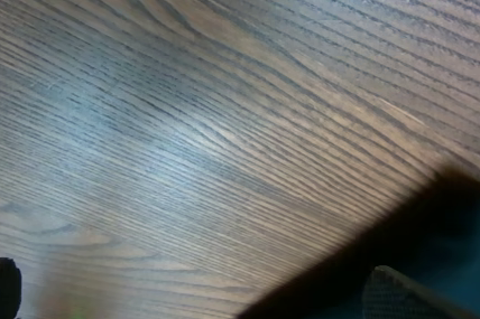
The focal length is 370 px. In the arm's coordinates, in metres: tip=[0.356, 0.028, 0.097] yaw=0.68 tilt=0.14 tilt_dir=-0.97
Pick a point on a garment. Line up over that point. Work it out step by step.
Garment: at (477, 254)
Going straight down, the gripper lands at: (196, 100)
Gap right in the image ~ 0.170 m
Gap up in the image ~ -0.091 m
Image right, in the arm's axes = (cos(yaw), sin(yaw)) = (cos(0.68), sin(0.68)) = (0.778, 0.629)
Image up, in the arm's axes = (-sin(yaw), cos(yaw)) = (-0.629, 0.778)
Move = gap right * image right + gap up * image up = 0.170 * (0.778, 0.629) + (-0.091) * (-0.629, 0.778) = (0.189, 0.036) m
Goal = tip + move = (0.356, 0.028) + (0.189, 0.036) = (0.545, 0.064) m
Length of the move = sqrt(0.189**2 + 0.036**2) = 0.192 m
Lined up to begin with (within 0.02 m)? 0.192 >= 0.02, so no
